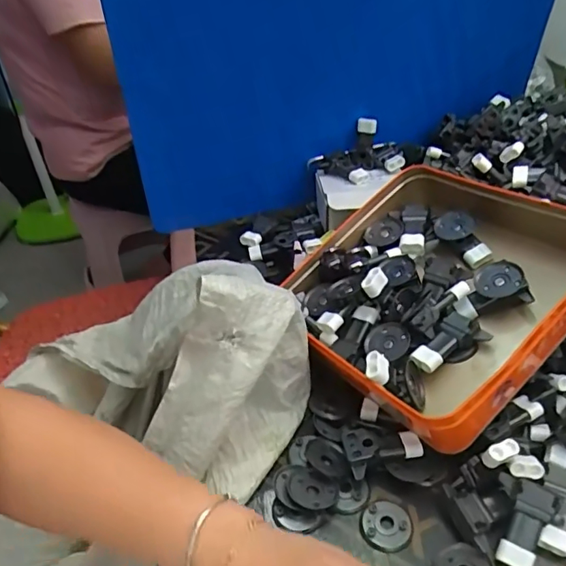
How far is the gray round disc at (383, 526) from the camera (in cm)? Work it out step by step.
Edges: (359, 526), (412, 526)
Physical span ≈ 4.3 cm
Span in pixels = 412 − 359 = 53 px
Focal length ≈ 520 px
Distance from the camera = focal length × physical span / span in pixels = 520 × 4.3 / 53 = 42.2 cm
